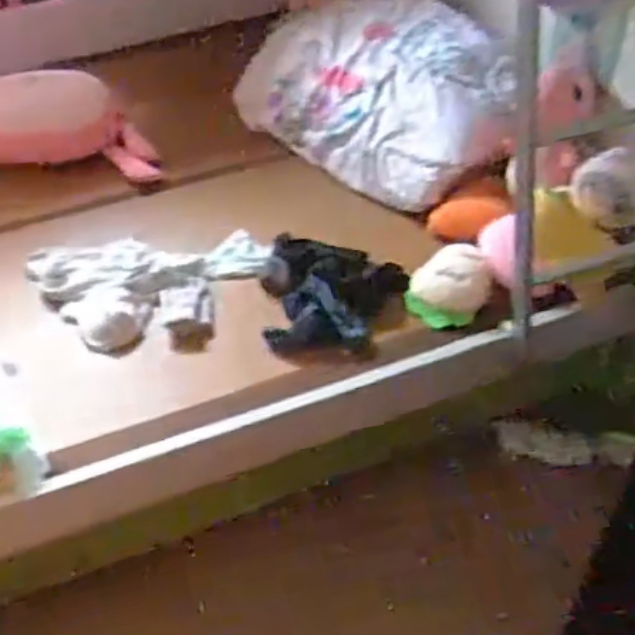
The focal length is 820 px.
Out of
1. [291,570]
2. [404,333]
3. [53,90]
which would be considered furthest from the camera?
[53,90]

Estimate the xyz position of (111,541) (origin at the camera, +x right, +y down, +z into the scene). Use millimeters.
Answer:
(-363, 392, 1407)

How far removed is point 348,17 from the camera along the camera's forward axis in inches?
87.41

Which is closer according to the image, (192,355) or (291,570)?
(291,570)

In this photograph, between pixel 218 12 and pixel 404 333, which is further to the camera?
pixel 218 12

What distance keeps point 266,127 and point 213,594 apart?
1.227 m

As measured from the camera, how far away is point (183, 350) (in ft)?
5.361

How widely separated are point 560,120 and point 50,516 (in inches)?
53.10

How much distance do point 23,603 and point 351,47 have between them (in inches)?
57.98

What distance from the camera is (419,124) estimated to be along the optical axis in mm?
1922

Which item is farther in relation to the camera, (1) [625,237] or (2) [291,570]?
(1) [625,237]

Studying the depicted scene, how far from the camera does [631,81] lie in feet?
5.439

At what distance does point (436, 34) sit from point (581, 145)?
53.6cm

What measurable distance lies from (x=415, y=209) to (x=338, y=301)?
1.268 ft

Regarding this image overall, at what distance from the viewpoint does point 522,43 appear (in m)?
1.364

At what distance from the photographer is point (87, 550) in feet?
4.585

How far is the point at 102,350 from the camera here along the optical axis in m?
1.625

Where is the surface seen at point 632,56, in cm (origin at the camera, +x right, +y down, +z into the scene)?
(59.9, -50.2, 162.9)

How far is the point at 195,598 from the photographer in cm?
136.9

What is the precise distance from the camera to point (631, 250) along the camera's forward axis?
1726 millimetres

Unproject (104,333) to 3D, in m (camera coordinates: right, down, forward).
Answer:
(-0.433, 0.031, 1.624)

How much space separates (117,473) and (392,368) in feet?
1.704

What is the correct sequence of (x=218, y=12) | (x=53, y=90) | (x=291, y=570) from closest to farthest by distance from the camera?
(x=291, y=570) < (x=53, y=90) < (x=218, y=12)
